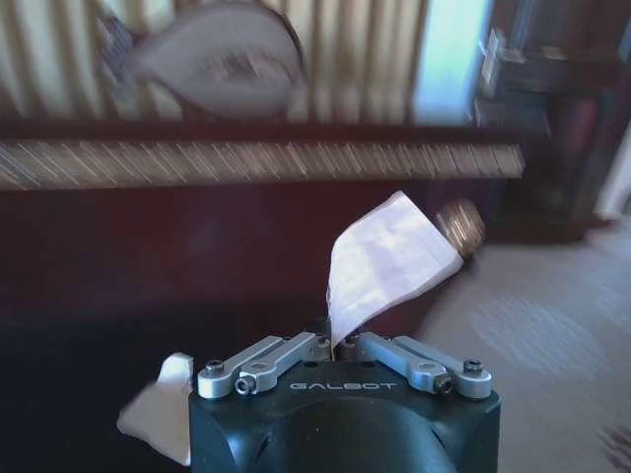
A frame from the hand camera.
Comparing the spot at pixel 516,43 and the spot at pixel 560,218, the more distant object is the spot at pixel 560,218.
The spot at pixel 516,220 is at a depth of 1.98m.
